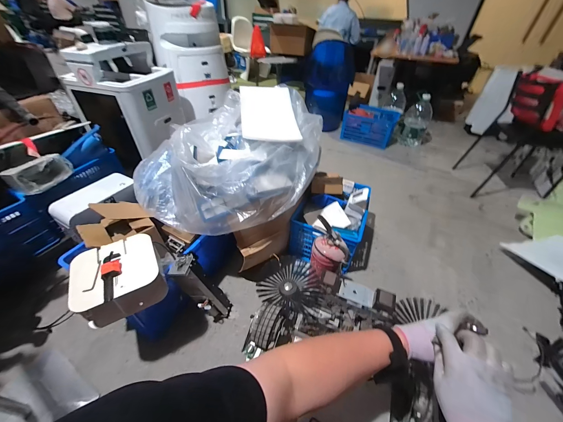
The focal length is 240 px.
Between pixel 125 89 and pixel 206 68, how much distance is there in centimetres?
66.2

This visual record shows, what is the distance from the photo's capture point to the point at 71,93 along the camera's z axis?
1523 millimetres

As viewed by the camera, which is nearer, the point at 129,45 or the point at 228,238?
the point at 228,238

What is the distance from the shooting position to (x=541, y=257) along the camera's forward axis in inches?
49.83

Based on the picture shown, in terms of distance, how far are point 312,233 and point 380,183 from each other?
3.645ft

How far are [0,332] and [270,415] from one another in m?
1.271

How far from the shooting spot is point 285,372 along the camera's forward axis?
342 mm

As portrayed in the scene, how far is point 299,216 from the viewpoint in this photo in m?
1.269

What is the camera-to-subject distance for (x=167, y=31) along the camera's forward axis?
167.3cm

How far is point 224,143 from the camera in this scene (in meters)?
1.085

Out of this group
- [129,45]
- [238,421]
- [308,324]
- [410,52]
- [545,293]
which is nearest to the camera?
[238,421]

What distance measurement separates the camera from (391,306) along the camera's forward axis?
2.574ft

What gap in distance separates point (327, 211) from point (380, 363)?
880 millimetres

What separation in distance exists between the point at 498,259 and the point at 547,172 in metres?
1.027

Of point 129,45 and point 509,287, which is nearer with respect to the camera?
point 509,287

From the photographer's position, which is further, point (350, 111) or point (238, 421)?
point (350, 111)

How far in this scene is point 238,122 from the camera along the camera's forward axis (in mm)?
1179

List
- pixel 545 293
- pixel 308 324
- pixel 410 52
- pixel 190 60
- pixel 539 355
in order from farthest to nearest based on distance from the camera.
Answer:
pixel 410 52
pixel 190 60
pixel 545 293
pixel 539 355
pixel 308 324

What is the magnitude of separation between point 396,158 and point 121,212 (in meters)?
2.123

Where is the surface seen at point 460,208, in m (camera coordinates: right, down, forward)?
(1.281, -0.018, 1.703)

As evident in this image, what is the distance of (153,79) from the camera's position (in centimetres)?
141.2

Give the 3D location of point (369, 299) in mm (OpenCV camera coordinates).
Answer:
(317, 319, 851)

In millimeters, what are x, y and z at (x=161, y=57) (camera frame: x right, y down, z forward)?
(-890, -1138, 1760)
